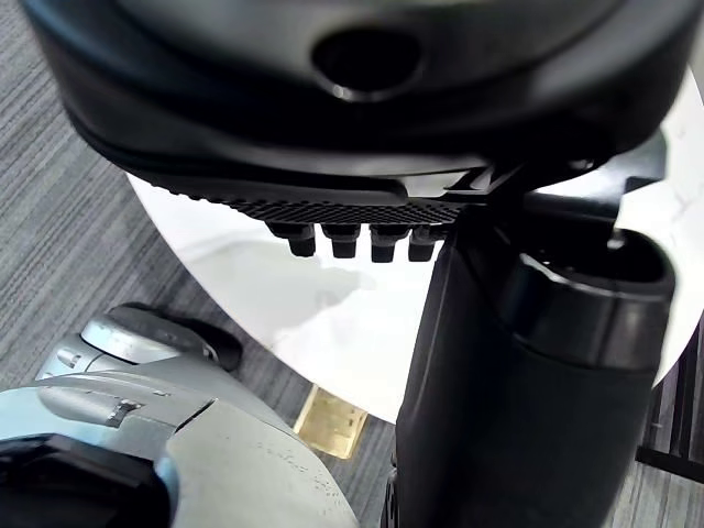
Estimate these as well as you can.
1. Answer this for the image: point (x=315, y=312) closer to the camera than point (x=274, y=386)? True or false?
True.
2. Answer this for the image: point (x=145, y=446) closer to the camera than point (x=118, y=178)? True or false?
True.
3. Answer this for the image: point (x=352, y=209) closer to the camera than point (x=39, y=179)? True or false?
True.
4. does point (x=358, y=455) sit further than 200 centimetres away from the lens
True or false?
False.
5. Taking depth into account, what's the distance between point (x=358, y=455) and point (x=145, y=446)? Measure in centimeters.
67.7 centimetres.
